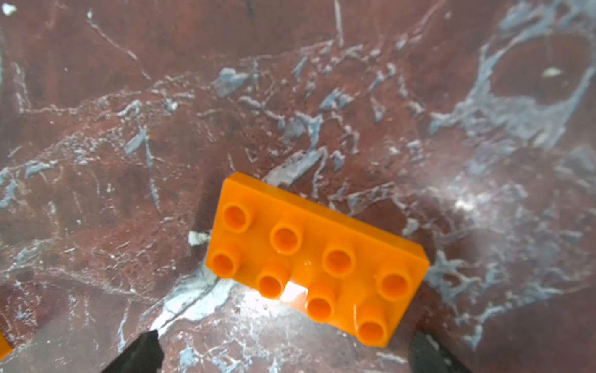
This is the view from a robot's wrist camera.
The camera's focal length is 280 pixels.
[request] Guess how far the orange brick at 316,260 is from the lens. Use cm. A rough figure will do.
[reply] 9
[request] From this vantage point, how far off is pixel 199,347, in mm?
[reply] 120
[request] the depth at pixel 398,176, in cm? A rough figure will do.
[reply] 9
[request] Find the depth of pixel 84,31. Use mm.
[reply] 92
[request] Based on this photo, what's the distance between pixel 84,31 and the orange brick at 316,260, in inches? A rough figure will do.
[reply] 4
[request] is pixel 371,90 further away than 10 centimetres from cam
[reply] No.
